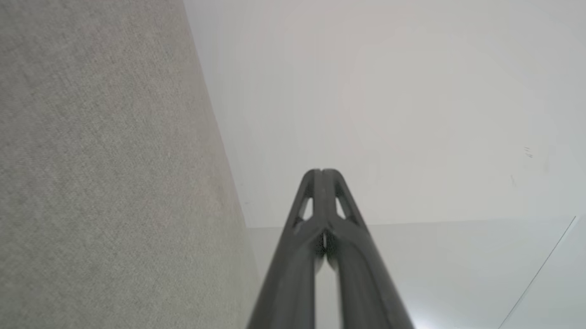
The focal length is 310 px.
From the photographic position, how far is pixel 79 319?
0.201 meters

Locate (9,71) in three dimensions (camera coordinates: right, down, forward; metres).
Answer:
(-0.133, -0.043, 0.150)

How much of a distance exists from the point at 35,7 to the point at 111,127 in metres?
0.082

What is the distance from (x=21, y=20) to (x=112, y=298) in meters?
0.176

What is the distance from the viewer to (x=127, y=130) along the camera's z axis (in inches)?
9.31

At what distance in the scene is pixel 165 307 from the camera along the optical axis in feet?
0.964

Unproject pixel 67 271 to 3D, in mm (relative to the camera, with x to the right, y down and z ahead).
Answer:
(-126, 60, 191)

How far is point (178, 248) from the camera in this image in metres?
0.311

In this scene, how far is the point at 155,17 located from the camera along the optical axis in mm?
275

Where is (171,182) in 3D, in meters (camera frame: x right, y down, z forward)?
(-0.110, 0.016, 0.300)

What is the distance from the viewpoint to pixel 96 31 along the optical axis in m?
0.204

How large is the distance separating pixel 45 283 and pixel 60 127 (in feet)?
0.271

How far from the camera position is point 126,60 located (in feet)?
0.764

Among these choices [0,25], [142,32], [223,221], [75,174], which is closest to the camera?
[0,25]

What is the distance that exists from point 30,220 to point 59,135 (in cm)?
4.5

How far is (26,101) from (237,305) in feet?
1.398

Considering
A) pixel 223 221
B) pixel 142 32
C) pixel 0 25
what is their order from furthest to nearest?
pixel 223 221 → pixel 142 32 → pixel 0 25

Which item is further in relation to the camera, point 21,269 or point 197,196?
point 197,196

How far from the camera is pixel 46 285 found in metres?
0.178

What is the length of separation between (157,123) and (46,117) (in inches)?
4.15

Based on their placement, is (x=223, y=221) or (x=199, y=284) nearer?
(x=199, y=284)

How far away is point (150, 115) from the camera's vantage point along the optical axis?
26.5 cm

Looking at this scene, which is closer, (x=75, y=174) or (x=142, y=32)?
(x=75, y=174)
